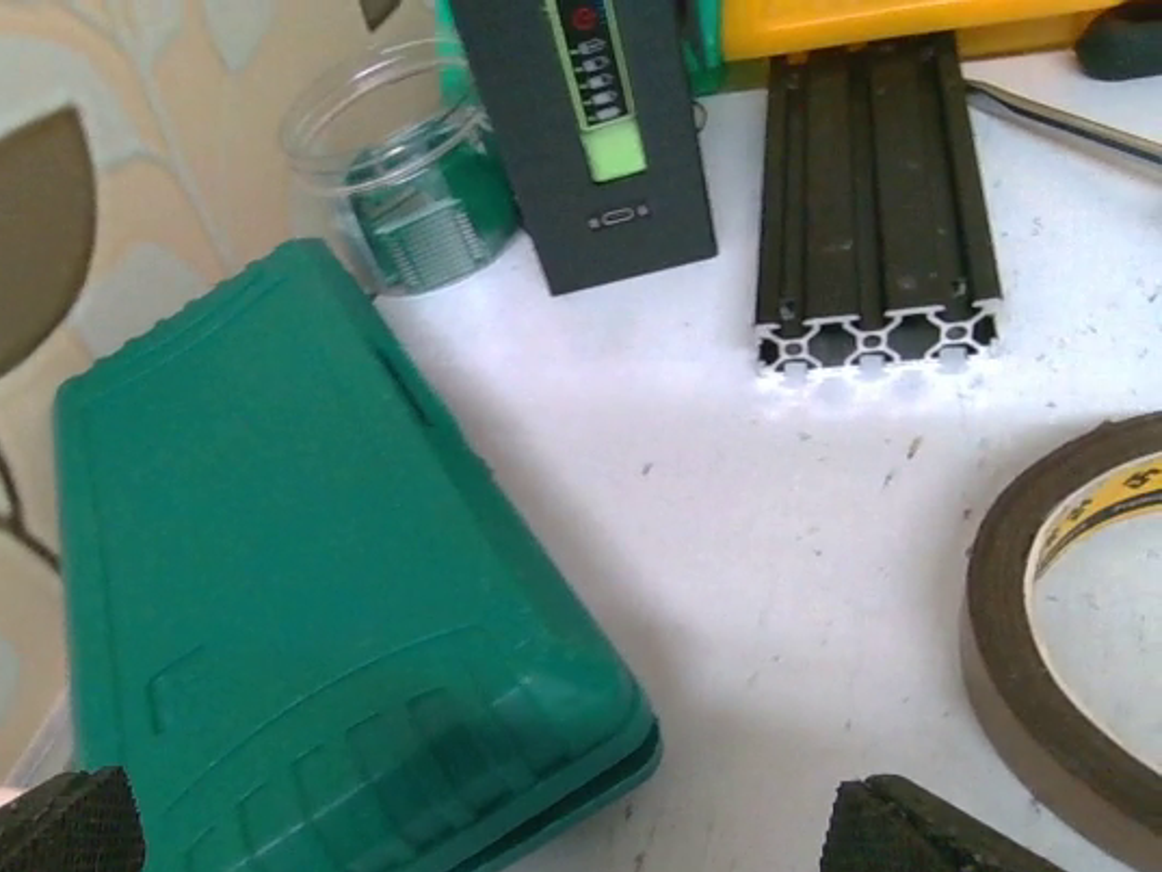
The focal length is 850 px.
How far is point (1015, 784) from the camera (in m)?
0.164
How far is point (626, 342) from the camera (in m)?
0.280
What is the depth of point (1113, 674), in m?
0.169
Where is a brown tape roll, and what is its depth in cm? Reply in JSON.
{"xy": [1098, 481], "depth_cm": 17.4}
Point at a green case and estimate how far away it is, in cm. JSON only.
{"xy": [355, 697], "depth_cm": 17.1}
